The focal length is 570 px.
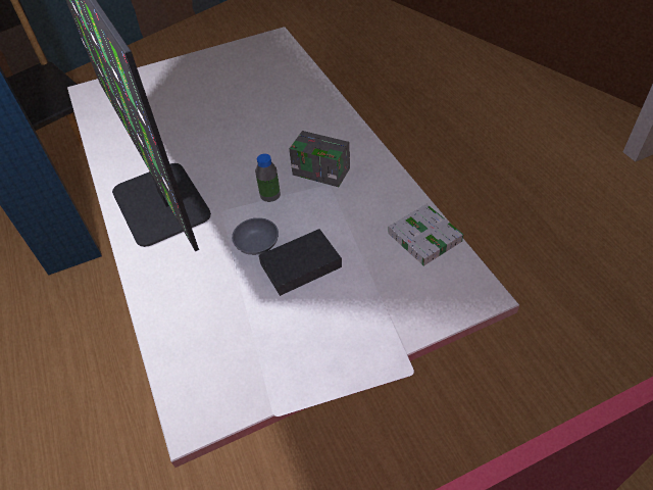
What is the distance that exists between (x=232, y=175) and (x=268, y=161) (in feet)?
0.561

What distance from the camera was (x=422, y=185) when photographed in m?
2.554

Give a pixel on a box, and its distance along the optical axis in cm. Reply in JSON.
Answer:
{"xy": [319, 158], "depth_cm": 124.7}

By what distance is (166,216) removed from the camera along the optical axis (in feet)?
4.078

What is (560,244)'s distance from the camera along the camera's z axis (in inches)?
90.18

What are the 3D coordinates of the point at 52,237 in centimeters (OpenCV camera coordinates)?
(-105.7, -3.0, 220.2)

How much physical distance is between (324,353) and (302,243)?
0.240m

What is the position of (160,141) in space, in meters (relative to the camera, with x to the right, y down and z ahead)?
(-0.236, -0.147, 0.812)

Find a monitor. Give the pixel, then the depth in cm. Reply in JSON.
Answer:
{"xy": [141, 189], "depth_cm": 130.5}

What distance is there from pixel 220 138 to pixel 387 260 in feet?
1.851

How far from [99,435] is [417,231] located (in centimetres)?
133.8

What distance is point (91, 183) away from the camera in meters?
2.680

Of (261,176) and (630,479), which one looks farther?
(630,479)

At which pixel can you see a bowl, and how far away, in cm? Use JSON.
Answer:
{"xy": [255, 236], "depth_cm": 119.9}

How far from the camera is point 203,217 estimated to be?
4.052ft

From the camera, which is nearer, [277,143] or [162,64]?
[277,143]

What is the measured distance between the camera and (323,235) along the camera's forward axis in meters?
1.155

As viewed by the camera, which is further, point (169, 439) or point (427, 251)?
point (427, 251)

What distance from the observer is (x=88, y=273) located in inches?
91.45

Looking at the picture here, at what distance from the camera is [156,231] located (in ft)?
3.992
